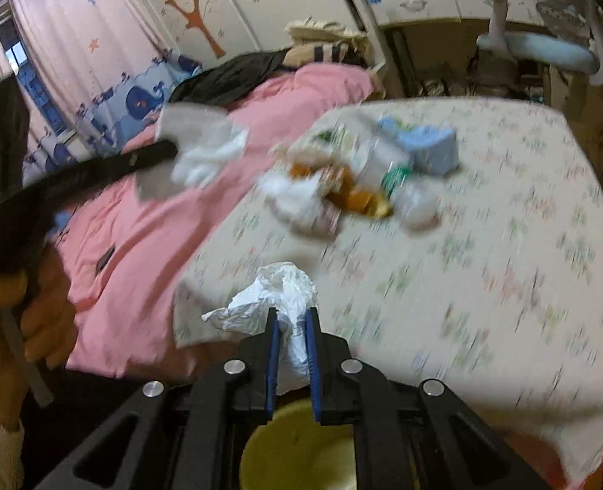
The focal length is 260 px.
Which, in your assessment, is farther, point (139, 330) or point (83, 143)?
point (83, 143)

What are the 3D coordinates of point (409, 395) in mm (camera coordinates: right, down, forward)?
(33, 45, 66)

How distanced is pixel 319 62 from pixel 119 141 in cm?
114.7

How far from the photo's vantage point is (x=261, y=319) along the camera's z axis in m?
0.12

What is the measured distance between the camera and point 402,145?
9.92 inches

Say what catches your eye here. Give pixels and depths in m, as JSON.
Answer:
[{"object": "crumpled wad", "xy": [276, 299], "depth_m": 0.125}, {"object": "yellow bin", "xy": [293, 462], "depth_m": 0.368}]

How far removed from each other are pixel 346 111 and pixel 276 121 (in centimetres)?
15.3

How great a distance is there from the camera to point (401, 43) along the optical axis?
3.849 feet

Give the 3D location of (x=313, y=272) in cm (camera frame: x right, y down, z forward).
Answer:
(1.1, 2.6, 24.3)

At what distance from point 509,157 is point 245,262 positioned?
35.6 cm

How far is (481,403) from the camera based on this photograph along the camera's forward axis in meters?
0.12

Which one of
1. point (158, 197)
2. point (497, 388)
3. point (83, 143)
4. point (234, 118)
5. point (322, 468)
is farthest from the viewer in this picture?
point (83, 143)

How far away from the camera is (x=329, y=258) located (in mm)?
249

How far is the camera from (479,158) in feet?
0.87

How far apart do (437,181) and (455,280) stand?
0.14m

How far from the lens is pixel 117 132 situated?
3.663ft

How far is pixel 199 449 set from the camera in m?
0.04

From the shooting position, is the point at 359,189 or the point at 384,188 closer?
the point at 384,188
